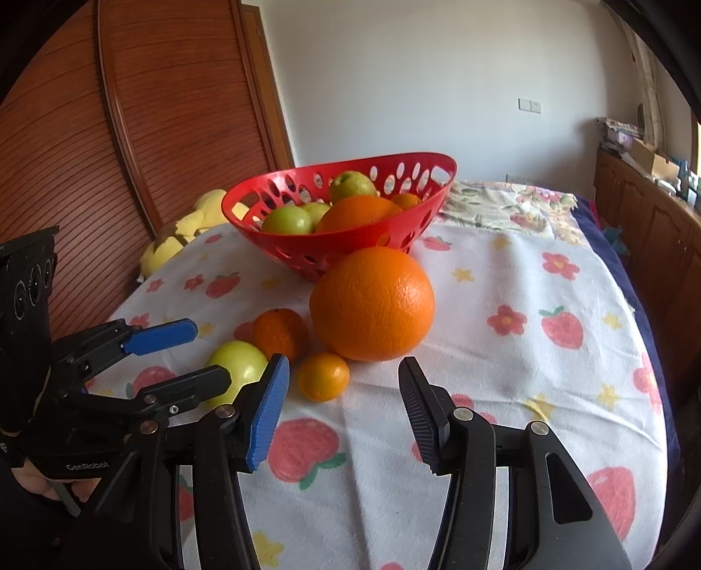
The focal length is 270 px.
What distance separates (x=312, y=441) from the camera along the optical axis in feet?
0.517

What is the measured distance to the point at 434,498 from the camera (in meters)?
0.114

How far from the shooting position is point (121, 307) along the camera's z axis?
12.95 inches

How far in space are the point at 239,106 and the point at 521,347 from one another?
1.307 m

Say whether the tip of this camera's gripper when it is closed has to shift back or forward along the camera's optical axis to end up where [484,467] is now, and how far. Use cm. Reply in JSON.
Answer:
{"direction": "back", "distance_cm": 7.7}

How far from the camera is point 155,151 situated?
0.660 meters

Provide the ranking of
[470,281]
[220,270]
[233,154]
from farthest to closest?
[233,154]
[220,270]
[470,281]

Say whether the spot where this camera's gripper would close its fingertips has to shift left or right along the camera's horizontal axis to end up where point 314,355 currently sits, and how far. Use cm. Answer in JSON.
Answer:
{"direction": "left", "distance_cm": 2.1}

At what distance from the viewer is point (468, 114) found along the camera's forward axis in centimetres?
144.9

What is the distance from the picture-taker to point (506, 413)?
0.144 meters

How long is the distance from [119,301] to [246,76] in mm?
1092

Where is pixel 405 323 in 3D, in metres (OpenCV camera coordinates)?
(0.036, 0.020, 0.156)

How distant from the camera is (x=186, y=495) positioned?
4.88 inches

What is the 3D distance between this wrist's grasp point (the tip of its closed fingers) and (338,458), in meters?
0.071

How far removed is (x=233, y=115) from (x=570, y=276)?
1263mm

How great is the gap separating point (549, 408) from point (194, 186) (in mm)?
1115

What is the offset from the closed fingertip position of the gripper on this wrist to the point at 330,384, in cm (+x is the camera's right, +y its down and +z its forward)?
(-1.0, 2.4, 3.6)

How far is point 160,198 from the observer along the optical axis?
28.71 inches

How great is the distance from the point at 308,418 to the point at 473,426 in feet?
0.427

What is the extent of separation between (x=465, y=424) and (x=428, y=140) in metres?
2.086

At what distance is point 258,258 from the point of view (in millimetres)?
357

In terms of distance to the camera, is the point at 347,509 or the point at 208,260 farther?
the point at 208,260

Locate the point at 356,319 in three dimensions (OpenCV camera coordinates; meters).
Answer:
(0.007, 0.017, 0.158)

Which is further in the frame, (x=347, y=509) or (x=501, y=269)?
(x=501, y=269)

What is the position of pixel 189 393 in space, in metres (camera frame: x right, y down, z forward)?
(-0.080, 0.054, 0.116)

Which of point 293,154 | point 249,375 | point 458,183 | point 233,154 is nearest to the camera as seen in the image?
point 249,375

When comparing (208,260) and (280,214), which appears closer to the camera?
(280,214)
